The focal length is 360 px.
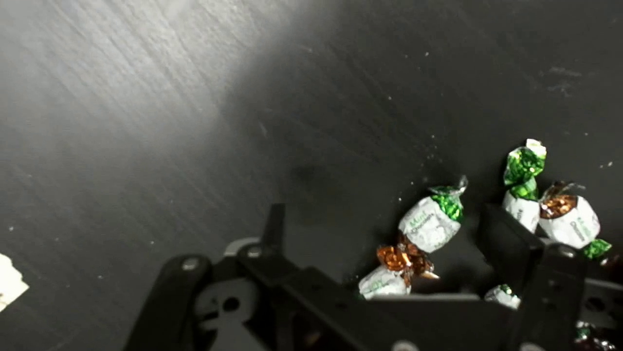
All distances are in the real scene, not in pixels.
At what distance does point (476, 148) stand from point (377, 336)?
0.117 metres

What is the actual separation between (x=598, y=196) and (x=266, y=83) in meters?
0.162

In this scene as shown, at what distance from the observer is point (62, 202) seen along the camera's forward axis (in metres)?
0.179

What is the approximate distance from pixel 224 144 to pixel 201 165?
0.016m

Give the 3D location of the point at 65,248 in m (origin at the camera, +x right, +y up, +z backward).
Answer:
(-0.132, -0.038, -0.190)

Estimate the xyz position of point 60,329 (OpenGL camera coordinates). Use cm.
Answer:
(-15.1, -9.1, -21.2)

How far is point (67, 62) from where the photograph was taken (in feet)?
0.504

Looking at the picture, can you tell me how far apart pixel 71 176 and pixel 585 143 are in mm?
239

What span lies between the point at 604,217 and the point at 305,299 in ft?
0.542

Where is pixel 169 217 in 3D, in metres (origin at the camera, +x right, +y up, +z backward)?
(-0.073, -0.021, -0.181)

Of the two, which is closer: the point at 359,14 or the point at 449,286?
the point at 359,14

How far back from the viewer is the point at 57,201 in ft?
0.589

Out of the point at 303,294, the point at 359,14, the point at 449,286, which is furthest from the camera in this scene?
the point at 449,286

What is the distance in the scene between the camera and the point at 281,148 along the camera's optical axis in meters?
0.165

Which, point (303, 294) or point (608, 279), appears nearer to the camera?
point (303, 294)

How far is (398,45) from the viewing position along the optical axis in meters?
0.146

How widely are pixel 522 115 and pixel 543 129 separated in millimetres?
12

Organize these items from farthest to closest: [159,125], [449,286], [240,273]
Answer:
[449,286]
[159,125]
[240,273]

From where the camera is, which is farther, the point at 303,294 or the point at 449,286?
the point at 449,286

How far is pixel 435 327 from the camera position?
85 millimetres

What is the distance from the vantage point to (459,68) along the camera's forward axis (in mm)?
149

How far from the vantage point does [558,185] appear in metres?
0.163

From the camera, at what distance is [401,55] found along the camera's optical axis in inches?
5.82
